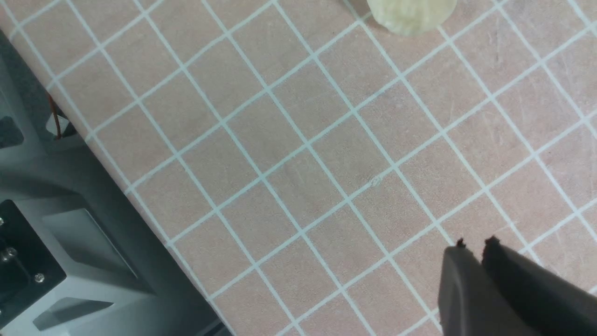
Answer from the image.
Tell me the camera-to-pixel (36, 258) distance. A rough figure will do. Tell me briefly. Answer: Measured from the camera, pixel (36, 258) is 315 millimeters away.
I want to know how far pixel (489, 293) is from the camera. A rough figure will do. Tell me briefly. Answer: The depth of pixel (489, 293) is 89 millimeters.
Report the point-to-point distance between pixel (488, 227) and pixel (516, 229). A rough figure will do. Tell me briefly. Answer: In the real scene, pixel (488, 227) and pixel (516, 229) are separated by 19 millimeters, point to point.
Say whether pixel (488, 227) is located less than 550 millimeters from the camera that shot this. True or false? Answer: True
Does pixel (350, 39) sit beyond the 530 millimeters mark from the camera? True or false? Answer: False
